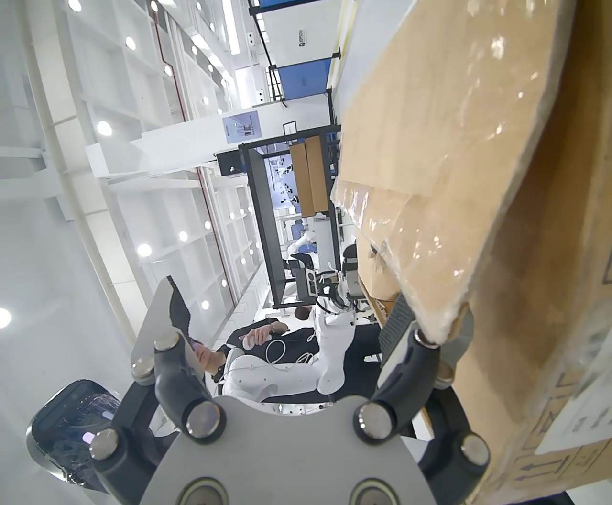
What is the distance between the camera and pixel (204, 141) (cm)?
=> 434 centimetres
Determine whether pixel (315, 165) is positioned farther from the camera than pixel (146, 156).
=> nope
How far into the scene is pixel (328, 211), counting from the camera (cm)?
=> 100 centimetres
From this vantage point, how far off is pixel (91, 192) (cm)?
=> 354 centimetres
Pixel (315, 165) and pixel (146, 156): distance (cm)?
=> 483 centimetres
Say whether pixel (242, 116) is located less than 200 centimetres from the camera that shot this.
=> nope
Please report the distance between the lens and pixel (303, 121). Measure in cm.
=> 413 centimetres
